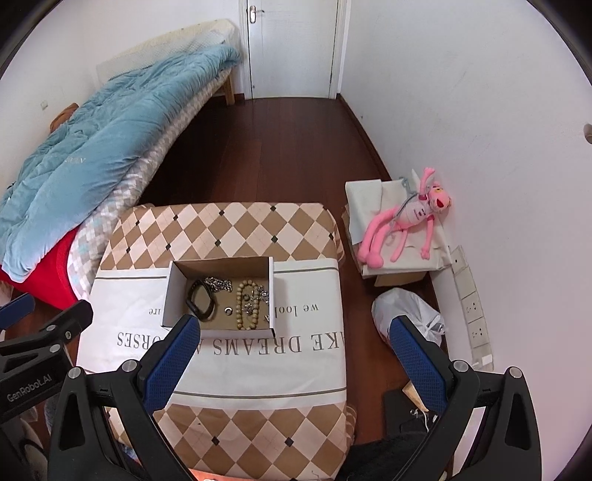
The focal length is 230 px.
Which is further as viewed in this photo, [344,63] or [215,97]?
[215,97]

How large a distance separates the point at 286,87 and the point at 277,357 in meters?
2.381

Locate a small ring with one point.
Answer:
[228,310]

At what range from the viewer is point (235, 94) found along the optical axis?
1881mm

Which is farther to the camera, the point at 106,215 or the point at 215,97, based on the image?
the point at 215,97

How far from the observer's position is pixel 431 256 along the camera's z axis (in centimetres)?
74.2

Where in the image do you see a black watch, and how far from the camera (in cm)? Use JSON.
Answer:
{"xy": [200, 298], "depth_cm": 39.9}

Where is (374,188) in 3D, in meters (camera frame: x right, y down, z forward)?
(0.341, -0.268, 0.895)

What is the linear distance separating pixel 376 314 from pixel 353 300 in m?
0.128

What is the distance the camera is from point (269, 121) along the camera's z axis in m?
1.643

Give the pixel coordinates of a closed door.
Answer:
(291, 44)

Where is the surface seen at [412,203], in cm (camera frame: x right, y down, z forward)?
(44.3, -18.0, 76.0)

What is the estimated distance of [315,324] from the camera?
1.254ft

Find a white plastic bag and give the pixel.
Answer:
(407,314)

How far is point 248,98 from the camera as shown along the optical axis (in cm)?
194.5

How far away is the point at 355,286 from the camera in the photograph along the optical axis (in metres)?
0.913

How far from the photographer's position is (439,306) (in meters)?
0.762

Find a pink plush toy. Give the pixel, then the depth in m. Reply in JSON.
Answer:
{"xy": [403, 222], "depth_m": 0.788}

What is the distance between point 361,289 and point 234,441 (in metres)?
0.760

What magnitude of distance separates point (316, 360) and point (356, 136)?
168.4 centimetres

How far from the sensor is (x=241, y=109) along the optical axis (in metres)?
1.799

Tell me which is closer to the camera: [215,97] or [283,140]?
[283,140]

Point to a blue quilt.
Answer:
(93, 148)
